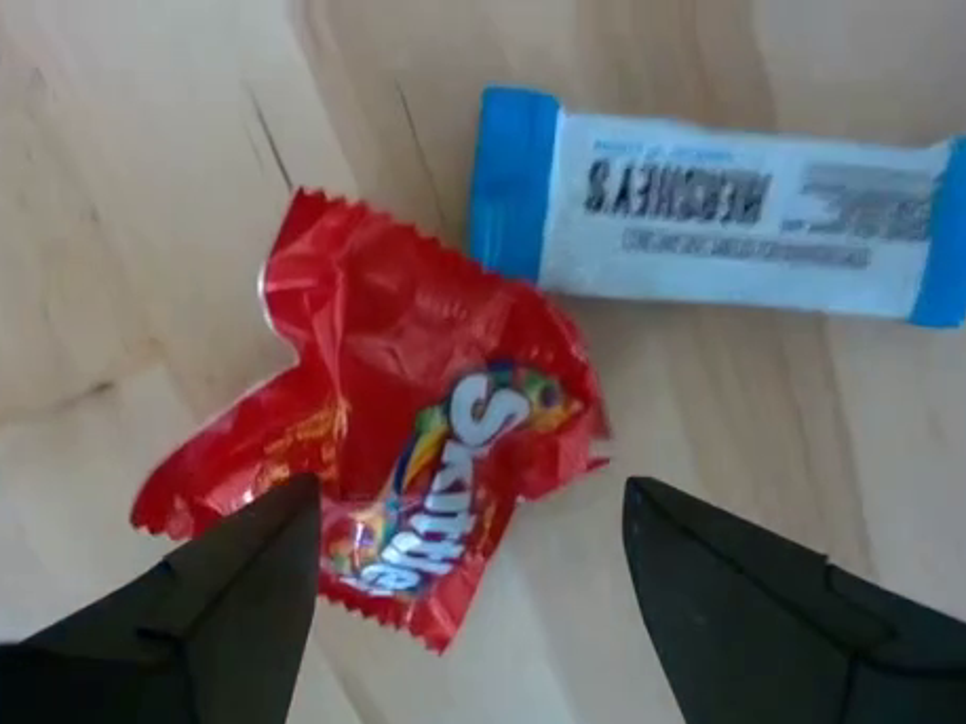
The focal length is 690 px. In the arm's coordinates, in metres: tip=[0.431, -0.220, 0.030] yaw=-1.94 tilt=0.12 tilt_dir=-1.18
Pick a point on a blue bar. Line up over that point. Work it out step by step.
Blue bar: at (745, 205)
Where the gripper would land: (471, 493)
Gap right in the picture ≈ 0.048 m
Gap up in the picture ≈ 0.047 m
Picture right, in the arm's axes = (cos(yaw), sin(yaw)) = (cos(-1.94), sin(-1.94)) = (-0.361, -0.933)
Picture up, in the arm's axes = (-sin(yaw), cos(yaw)) = (0.933, -0.361)
Move = gap right × picture right + gap up × picture up = 0.048 × (-0.361, -0.933) + 0.047 × (0.933, -0.361) = (0.027, -0.062) m
Goal = tip + move = (0.431, -0.220) + (0.027, -0.062) = (0.458, -0.282) m
Distance to move = √(0.027² + (-0.062)²) = 0.068 m
Lined up already (within 0.02 m)? 0.068 ≥ 0.02, so no
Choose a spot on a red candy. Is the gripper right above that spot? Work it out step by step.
Red candy: at (406, 456)
Where the gripper would land: (471, 493)
Gap right in the picture ≈ -0.010 m
Gap up in the picture ≈ 0.008 m
Picture right, in the arm's axes = (cos(yaw), sin(yaw)) = (cos(-1.94), sin(-1.94)) = (-0.361, -0.933)
Picture up, in the arm's axes = (-sin(yaw), cos(yaw)) = (0.933, -0.361)
Move = gap right × picture right + gap up × picture up = -0.010 × (-0.361, -0.933) + 0.008 × (0.933, -0.361) = (0.011, 0.006) m
Goal = tip + move = (0.431, -0.220) + (0.011, 0.006) = (0.442, -0.214) m
Distance to move = √(0.011² + 0.006²) = 0.013 m
Lined up (within 0.02 m)? 0.013 < 0.02, so yes
